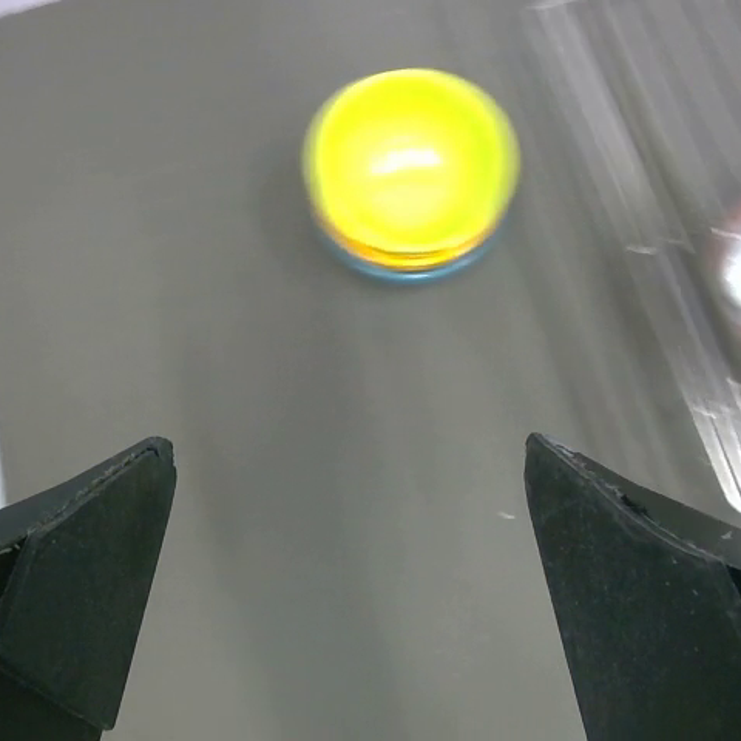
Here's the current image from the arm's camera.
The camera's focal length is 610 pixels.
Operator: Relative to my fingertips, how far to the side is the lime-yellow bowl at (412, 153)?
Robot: The side offset from the fingertips to the lime-yellow bowl works out to 0.039m right.
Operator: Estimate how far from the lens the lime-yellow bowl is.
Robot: The picture puts the lime-yellow bowl at a depth of 0.365m.
